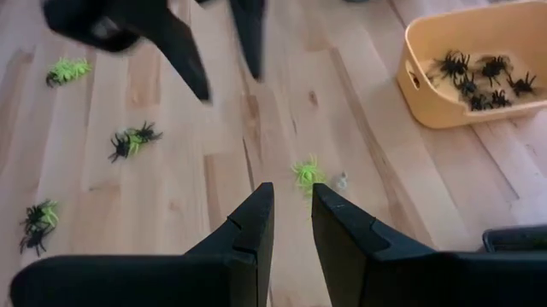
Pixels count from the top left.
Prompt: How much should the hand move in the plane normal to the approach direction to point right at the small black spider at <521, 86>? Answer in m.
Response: right 0.247 metres, then up 0.018 metres

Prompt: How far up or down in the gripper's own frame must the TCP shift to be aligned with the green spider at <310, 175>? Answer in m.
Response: down 0.060 metres

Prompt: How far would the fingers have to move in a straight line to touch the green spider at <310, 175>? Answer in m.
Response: 0.160 metres

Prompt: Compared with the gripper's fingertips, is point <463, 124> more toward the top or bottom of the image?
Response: top

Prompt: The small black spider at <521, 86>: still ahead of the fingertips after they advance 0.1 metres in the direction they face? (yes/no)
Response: yes

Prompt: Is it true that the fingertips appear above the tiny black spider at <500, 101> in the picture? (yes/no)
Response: no

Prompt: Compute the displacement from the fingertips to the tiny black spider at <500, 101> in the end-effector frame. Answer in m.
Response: right 0.220 metres, then up 0.005 metres, then forward 0.181 metres

